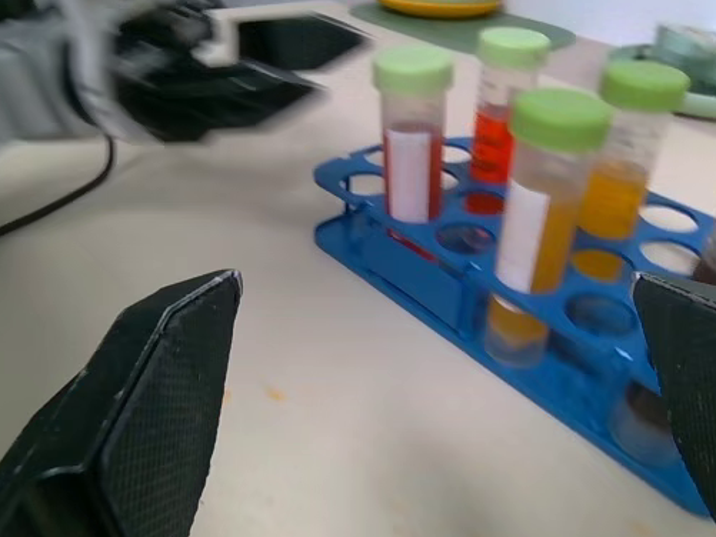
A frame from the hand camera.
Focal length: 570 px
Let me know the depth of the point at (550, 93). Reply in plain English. It's roughly 20.1 centimetres from the lens.
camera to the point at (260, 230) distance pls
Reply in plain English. That's 34.3 centimetres.
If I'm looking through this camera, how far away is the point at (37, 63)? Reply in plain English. 27.8 centimetres, roughly.
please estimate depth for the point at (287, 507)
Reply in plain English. About 20.3 centimetres from the camera.
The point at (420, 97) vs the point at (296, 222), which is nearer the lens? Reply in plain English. That would be the point at (420, 97).
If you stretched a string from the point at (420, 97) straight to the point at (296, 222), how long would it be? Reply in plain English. The distance is about 14.3 centimetres.
